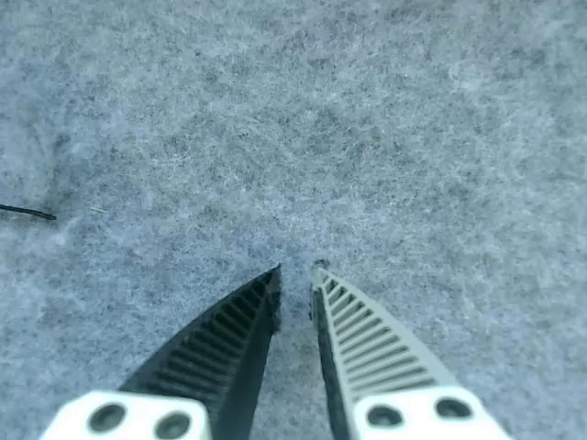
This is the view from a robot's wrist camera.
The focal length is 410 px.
By my estimate, point x=460, y=361 is 0.127 m from the camera.
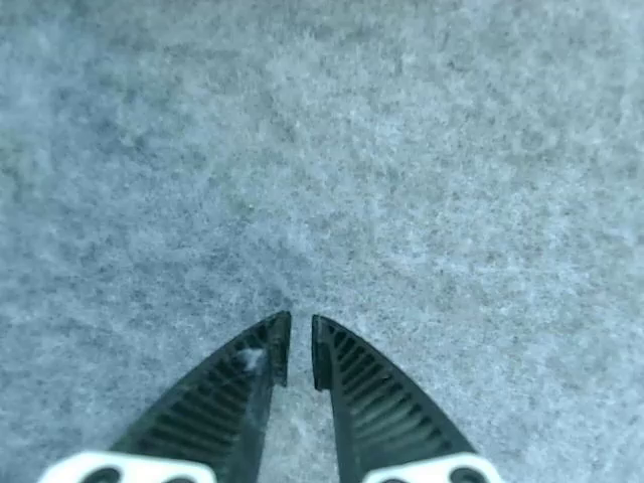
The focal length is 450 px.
By my estimate, point x=132, y=289 is 0.130 m from the camera.
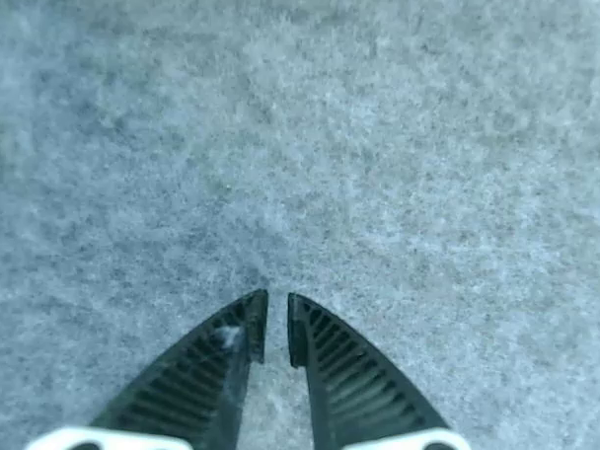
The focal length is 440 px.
By my estimate, point x=117, y=92 is 0.137 m from the camera.
